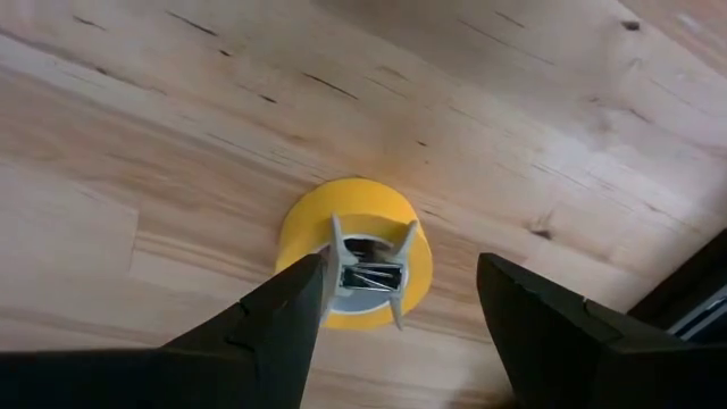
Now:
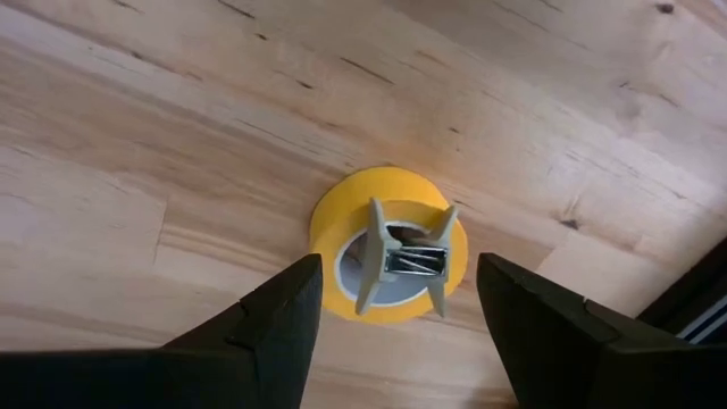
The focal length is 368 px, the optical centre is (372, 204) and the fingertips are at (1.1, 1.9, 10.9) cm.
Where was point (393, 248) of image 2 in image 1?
[349, 264]
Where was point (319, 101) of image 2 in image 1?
[284, 115]
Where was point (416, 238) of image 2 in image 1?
[380, 250]
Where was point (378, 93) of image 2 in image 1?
[343, 108]
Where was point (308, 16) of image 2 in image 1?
[270, 33]
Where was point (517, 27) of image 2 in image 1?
[483, 44]
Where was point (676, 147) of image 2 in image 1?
[649, 161]
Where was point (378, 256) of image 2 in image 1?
[335, 271]
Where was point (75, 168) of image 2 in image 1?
[48, 178]
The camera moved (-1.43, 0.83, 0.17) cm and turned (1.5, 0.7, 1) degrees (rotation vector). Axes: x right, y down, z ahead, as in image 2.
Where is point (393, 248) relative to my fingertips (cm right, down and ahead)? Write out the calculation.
Match in image 1: (349, 264)
Lens distortion: small
Corrected for the turn = (349, 264) rotated by (-1.5, -0.7, -1) degrees = (346, 274)
Disparity in x = 346 - 393 = -47 px
Pixels from centre = 346 - 372 = -26 px
Depth = (focal length * move right - pixels from centre * move ahead) / disparity = (368 * (-1.43) - (-26) * 0.17) / (-47) = (-526.24 - (-4.42)) / (-47) = -521.82 / (-47) = 11.1 cm
Right of the camera = (x - centre x) * depth / focal length = (393 - 372) * 11.1 / 368 = 0.6 cm
Down from the camera = (y - centre y) * depth / focal length = (248 - 204) * 11.1 / 368 = 1.3 cm
From the fingertips = (right, down, depth) - fingertips = (0.6, 1.3, 11.1) - (1.1, 1.9, 10.9) = (-0.5, -0.6, 0.2) cm
Between the fingers? yes
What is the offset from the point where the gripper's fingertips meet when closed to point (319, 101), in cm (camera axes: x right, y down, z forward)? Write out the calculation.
Match in image 1: (284, 115)
Lens distortion: small
Corrected for the turn = (284, 115) rotated by (-1.5, -0.7, -1) degrees = (278, 126)
Disparity in x = 278 - 319 = -41 px
Pixels from centre = 278 - 372 = -94 px
Depth = (focal length * move right - pixels from centre * move ahead) / disparity = (368 * (-1.43) - (-94) * 0.17) / (-41) = (-526.24 - (-15.98)) / (-41) = -510.26 / (-41) = 12.4 cm
Right of the camera = (x - centre x) * depth / focal length = (319 - 372) * 12.4 / 368 = -1.8 cm
Down from the camera = (y - centre y) * depth / focal length = (101 - 204) * 12.4 / 368 = -3.5 cm
From the fingertips = (right, down, depth) - fingertips = (-1.8, -3.5, 12.4) - (1.1, 1.9, 10.9) = (-2.9, -5.4, 1.5) cm
Between the fingers? no
